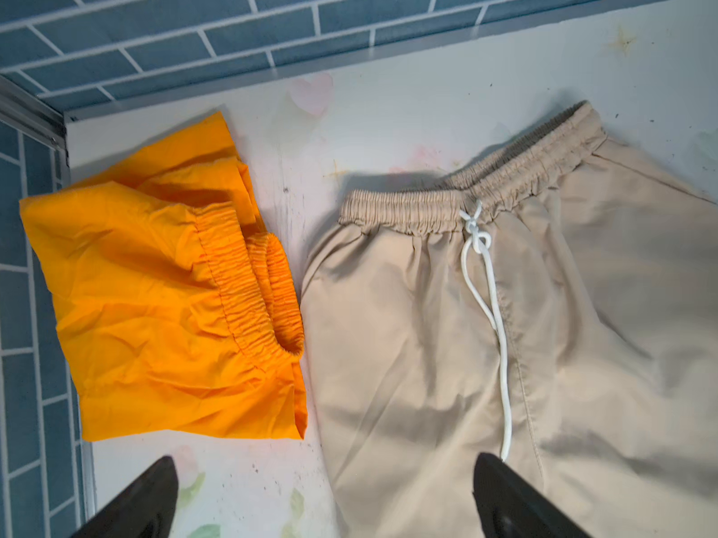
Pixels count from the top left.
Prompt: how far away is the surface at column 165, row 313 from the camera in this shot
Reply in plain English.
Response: The surface at column 165, row 313 appears at a camera distance of 28.5 centimetres.

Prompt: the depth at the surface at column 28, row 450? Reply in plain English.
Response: Measured from the camera, the surface at column 28, row 450 is 29.0 centimetres away.

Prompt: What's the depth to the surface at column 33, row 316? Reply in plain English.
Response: From the lens, the surface at column 33, row 316 is about 32.5 centimetres away.

